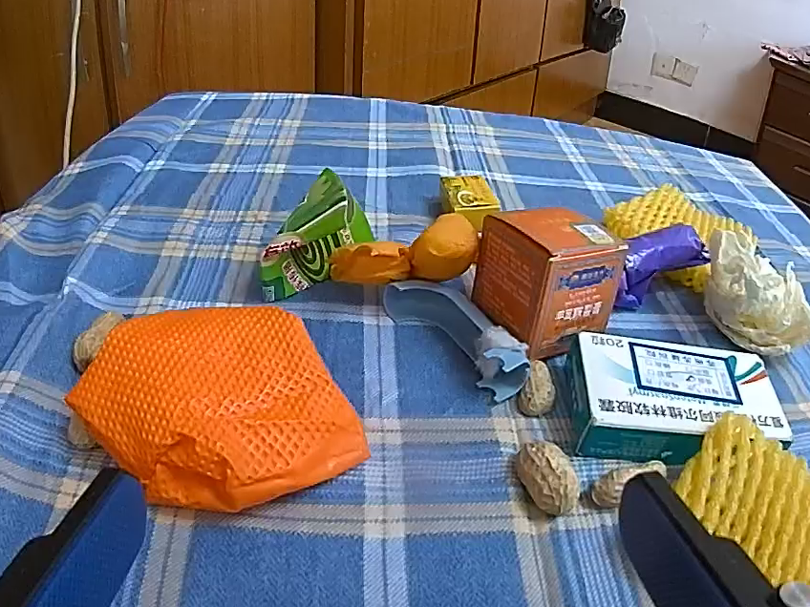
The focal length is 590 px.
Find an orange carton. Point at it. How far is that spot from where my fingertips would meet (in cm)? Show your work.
Where the fingertips would meet: pixel (385, 460), depth ≈ 13.1 cm
Orange carton: pixel (549, 268), depth ≈ 20.7 cm
Ahead = object depth - fingertip depth = 20.7 - 13.1 = 7.6 cm
Right of the fingertips ≈ 5.9 cm
Down from the fingertips ≈ -4.9 cm
Distance = √(ahead² + right² + down²) = √(7.6² + 5.9² + (-4.9)²) = 10.8 cm
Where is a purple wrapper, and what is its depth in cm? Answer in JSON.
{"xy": [671, 247], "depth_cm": 27.2}
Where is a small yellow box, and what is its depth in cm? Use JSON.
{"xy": [465, 195], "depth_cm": 32.0}
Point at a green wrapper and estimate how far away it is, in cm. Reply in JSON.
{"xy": [327, 221], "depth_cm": 23.7}
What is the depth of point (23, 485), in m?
0.17
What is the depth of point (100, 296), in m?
0.25
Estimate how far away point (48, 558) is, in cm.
7.3
